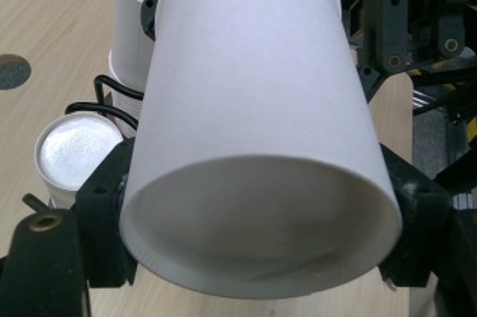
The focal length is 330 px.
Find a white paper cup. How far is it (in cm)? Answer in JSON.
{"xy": [78, 140], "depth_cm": 21.4}
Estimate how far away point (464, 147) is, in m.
1.372
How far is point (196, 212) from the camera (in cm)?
7.8
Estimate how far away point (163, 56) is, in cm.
8.0
